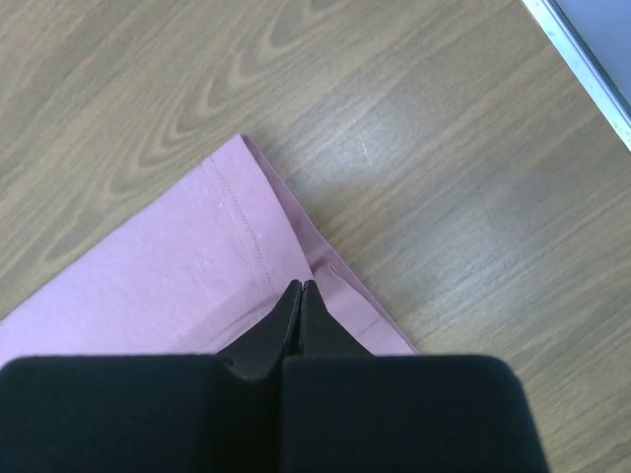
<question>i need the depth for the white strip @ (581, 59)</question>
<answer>Its depth is about 19 cm.</answer>
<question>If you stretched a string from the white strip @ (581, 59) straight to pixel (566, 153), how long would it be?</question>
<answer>Somewhere around 5 cm.</answer>
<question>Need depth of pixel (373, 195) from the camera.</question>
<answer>Maybe 20 cm.</answer>
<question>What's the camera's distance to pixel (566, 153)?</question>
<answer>I'd say 19 cm.</answer>
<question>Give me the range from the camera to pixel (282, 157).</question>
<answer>It's about 20 cm away.</answer>
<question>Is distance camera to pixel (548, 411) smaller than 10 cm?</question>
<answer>no</answer>
